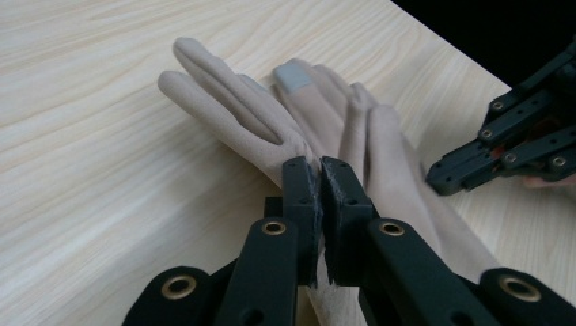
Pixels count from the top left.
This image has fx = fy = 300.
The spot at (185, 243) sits 147 millimetres from the camera.
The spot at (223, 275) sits 64 millimetres from the camera.
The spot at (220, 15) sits 247 millimetres from the camera.
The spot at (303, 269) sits 79 millimetres from the camera.
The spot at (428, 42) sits 343 millimetres from the camera.
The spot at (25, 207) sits 133 millimetres from the camera.
